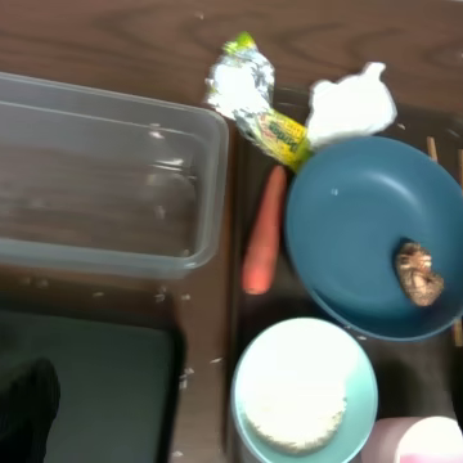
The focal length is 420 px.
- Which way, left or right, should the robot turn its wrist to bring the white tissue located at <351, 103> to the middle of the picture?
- Right
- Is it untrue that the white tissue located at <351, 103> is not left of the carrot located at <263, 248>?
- No
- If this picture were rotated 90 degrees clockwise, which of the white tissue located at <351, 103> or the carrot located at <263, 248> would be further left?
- The carrot
